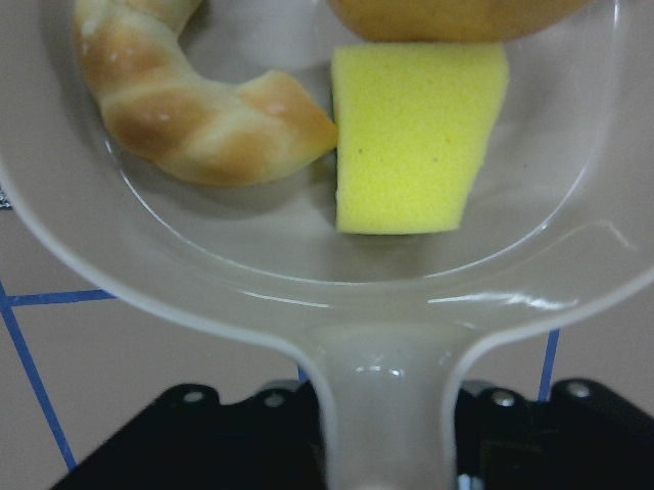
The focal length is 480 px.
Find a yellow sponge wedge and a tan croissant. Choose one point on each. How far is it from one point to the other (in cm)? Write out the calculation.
Yellow sponge wedge: at (419, 104), depth ~ 15.5 cm
Tan croissant: at (207, 132), depth ~ 14.8 cm
Offset across the image ~ 6.8 cm
Depth offset = 15.5 - 14.8 = 0.7 cm
Distance = sqrt(offset across the image**2 + depth offset**2) = sqrt(6.8**2 + 0.7**2) = 6.8 cm
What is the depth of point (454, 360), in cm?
11.8
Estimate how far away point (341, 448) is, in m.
0.105
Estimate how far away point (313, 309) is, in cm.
15.6
